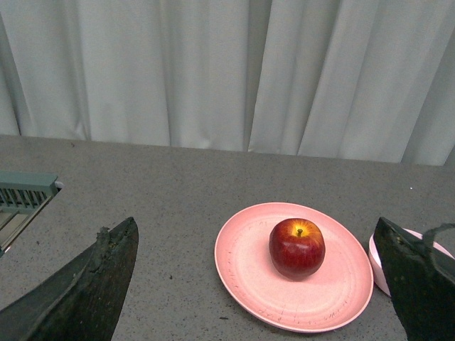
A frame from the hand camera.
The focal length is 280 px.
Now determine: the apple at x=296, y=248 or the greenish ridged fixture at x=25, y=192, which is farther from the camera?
the greenish ridged fixture
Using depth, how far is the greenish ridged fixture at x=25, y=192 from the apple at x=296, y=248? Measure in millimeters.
552 millimeters
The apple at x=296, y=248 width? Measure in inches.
2.9 inches
